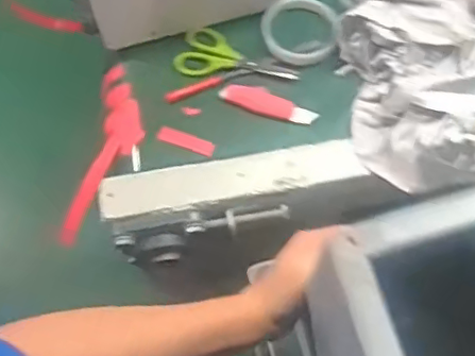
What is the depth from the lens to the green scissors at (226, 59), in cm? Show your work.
Opposite edges: (173, 70), (298, 73)
Physical size across the line of sight: about 13.6 cm
Size in the image = sqrt((298 - 173)^2 + (73 - 70)^2) = 125 px
Focal length: about 620 px
Distance from the camera = focal length * physical size / size in the image = 620 * 13.6 / 125 = 67.5 cm
